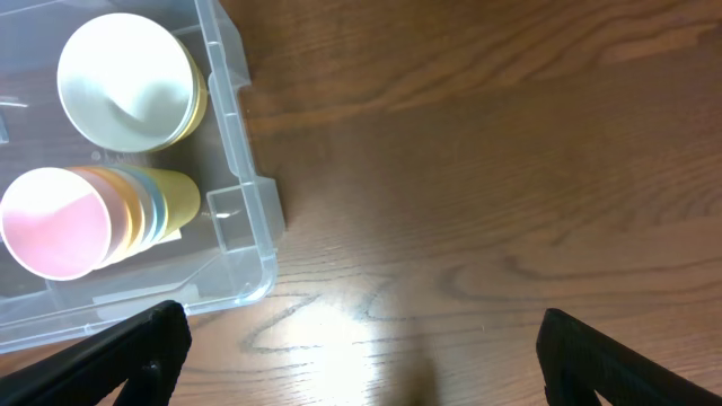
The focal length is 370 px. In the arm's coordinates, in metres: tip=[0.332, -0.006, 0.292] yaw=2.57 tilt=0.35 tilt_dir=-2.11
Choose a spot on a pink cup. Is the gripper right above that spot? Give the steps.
Pink cup: at (53, 209)
Where the gripper would land: (362, 212)
Error right in the image ≈ -0.206 m
Error up in the image ≈ 0.017 m
Image right, in the arm's axes = (cos(yaw), sin(yaw)) = (cos(2.57), sin(2.57)) = (-0.841, 0.541)
Image up, in the arm's axes = (-sin(yaw), cos(yaw)) = (-0.541, -0.841)
Move = error right × image right + error up × image up = -0.206 × (-0.841, 0.541) + 0.017 × (-0.541, -0.841) = (0.164, -0.126) m
New position = tip + move = (0.332, -0.006) + (0.164, -0.126) = (0.496, -0.132) m
Distance to move = √(0.164² + (-0.126)²) = 0.207 m
Lined up (within 0.02 m)? 0.207 ≥ 0.02, so no
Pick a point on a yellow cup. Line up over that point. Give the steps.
Yellow cup: at (176, 185)
Where the gripper would land: (362, 212)
Error right in the image ≈ -0.177 m
Error up in the image ≈ 0.030 m
Image right, in the arm's axes = (cos(yaw), sin(yaw)) = (cos(2.57), sin(2.57)) = (-0.841, 0.541)
Image up, in the arm's axes = (-sin(yaw), cos(yaw)) = (-0.541, -0.841)
Move = error right × image right + error up × image up = -0.177 × (-0.841, 0.541) + 0.030 × (-0.541, -0.841) = (0.133, -0.121) m
New position = tip + move = (0.332, -0.006) + (0.133, -0.121) = (0.465, -0.127) m
Distance to move = √(0.133² + (-0.121)²) = 0.180 m
Lined up already (within 0.02 m)? 0.180 ≥ 0.02, so no
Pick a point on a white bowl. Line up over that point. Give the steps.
White bowl: at (126, 80)
Where the gripper would land: (362, 212)
Error right in the image ≈ -0.236 m
Error up in the image ≈ 0.134 m
Image right, in the arm's axes = (cos(yaw), sin(yaw)) = (cos(2.57), sin(2.57)) = (-0.841, 0.541)
Image up, in the arm's axes = (-sin(yaw), cos(yaw)) = (-0.541, -0.841)
Move = error right × image right + error up × image up = -0.236 × (-0.841, 0.541) + 0.134 × (-0.541, -0.841) = (0.126, -0.240) m
New position = tip + move = (0.332, -0.006) + (0.126, -0.240) = (0.458, -0.246) m
Distance to move = √(0.126² + (-0.240)²) = 0.271 m
Lined up already (within 0.02 m)? 0.271 ≥ 0.02, so no
